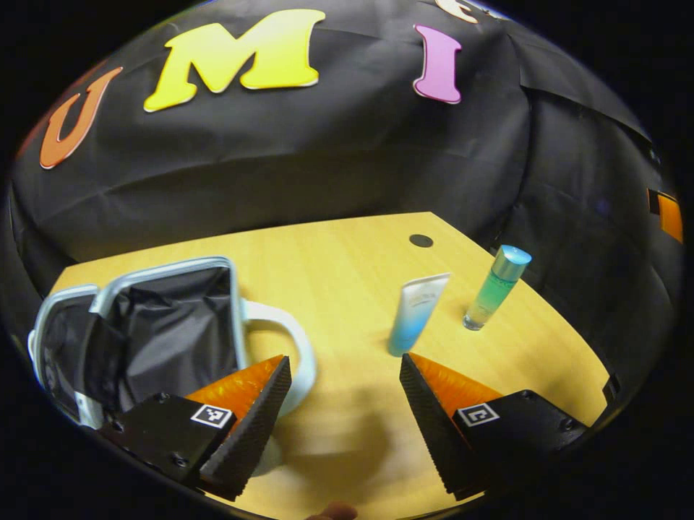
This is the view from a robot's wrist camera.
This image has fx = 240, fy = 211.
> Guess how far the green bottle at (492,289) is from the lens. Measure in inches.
9.2 in.
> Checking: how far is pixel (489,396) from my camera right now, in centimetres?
7.2 cm.
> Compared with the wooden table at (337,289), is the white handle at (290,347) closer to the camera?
Yes.
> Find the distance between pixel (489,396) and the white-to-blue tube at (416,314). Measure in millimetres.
132 mm.
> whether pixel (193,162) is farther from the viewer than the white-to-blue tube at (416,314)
Yes.
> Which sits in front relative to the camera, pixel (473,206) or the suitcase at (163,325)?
The suitcase at (163,325).
